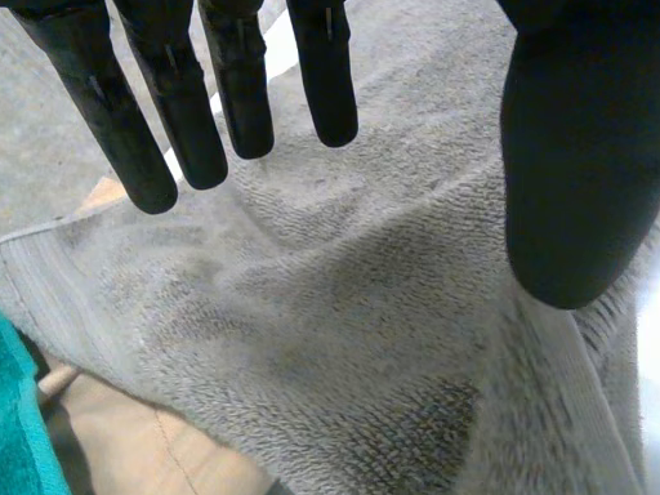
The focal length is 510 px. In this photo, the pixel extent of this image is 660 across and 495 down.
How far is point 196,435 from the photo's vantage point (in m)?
0.195

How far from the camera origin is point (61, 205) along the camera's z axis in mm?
605

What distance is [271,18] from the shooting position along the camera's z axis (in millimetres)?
748

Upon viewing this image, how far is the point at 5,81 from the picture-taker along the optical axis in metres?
0.559

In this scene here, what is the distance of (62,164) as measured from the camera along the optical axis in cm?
60.2

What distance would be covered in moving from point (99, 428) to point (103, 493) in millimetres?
35

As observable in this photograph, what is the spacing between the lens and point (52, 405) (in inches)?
9.78

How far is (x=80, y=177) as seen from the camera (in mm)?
615

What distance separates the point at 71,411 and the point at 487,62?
0.280 m

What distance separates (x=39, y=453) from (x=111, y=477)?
0.030 m

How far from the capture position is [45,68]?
1.906 ft

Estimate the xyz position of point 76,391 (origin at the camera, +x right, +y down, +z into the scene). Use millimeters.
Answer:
(-127, 72, 248)

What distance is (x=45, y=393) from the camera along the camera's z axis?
0.827ft

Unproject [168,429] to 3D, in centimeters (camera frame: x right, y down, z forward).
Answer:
(-6.6, 7.5, 20.4)

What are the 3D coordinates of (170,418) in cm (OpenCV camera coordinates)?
(-6.6, 7.1, 20.7)

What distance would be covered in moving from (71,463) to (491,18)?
316mm
